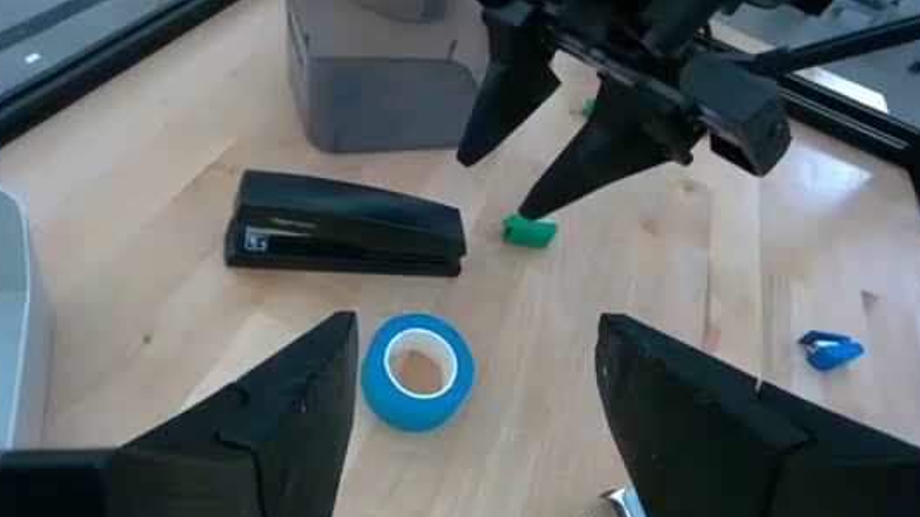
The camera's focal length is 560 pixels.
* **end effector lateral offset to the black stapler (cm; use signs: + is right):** -5.6
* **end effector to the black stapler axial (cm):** 23.0
